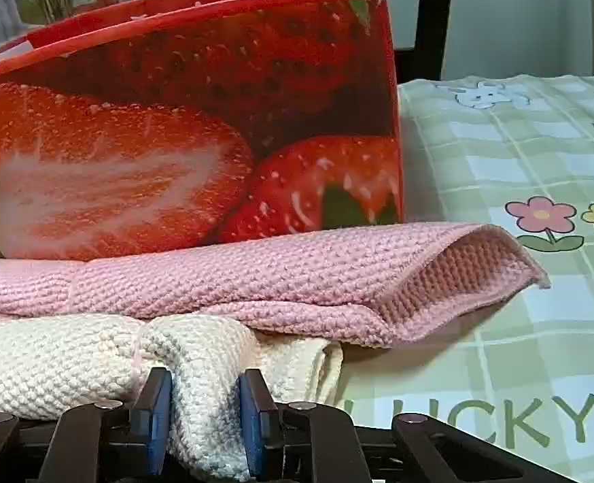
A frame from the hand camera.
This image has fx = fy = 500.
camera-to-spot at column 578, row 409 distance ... 0.151 m.
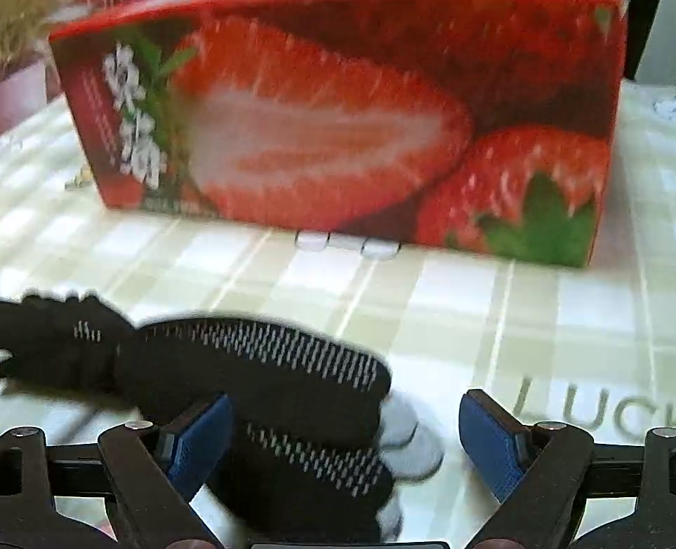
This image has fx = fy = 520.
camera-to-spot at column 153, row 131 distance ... 0.274 m.
